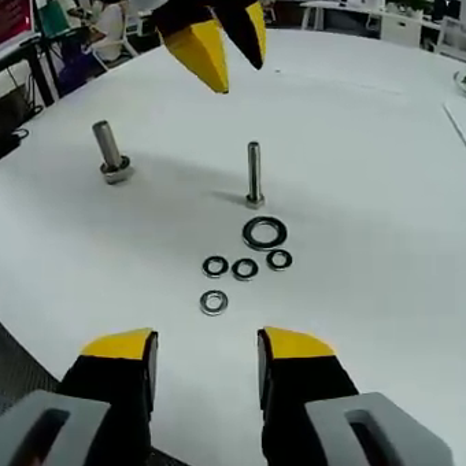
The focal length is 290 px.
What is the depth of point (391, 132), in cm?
31.2
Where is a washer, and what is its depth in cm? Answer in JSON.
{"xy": [266, 233], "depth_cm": 22.8}
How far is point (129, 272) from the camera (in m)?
0.223
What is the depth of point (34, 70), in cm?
71.2
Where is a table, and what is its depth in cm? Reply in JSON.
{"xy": [395, 291], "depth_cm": 16.5}
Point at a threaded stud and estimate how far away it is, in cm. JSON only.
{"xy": [254, 173], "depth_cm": 23.5}
